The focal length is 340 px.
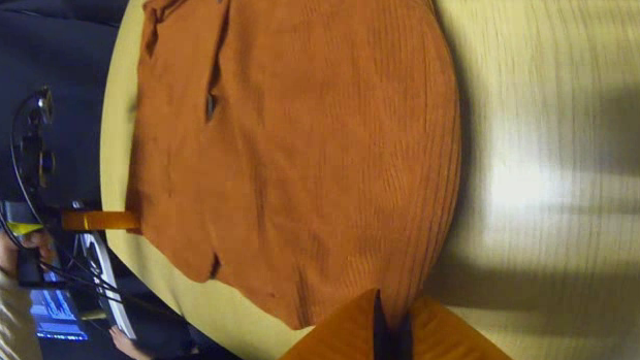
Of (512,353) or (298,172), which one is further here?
(298,172)

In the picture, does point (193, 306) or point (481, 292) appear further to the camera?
point (193, 306)

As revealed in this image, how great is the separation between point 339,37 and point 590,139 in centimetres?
15.8

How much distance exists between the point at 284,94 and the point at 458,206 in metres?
0.14

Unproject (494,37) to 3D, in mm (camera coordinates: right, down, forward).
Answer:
(86, -82, 135)

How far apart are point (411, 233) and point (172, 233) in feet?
0.95

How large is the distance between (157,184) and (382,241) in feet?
1.04

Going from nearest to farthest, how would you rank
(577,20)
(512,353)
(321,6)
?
(577,20) < (512,353) < (321,6)

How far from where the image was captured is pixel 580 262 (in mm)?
114

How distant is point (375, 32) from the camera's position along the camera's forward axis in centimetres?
17.0

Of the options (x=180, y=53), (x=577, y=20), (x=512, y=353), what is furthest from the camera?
(x=180, y=53)

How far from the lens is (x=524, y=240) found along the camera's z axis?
0.435 ft

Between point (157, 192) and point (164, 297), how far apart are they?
0.596ft

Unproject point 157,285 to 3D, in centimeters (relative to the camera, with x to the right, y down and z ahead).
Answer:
(-25.3, 18.1, 43.5)

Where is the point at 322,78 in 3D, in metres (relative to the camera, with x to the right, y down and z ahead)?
(0.000, -0.071, 0.197)

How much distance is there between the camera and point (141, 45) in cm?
41.4

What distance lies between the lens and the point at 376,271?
0.17 m

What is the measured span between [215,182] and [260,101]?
0.09 m

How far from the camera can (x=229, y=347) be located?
310mm

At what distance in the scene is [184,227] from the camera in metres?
0.32

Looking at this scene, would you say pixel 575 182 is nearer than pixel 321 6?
Yes

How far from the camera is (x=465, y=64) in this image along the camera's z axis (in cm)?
14.7

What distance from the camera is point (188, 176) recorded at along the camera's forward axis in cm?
30.8
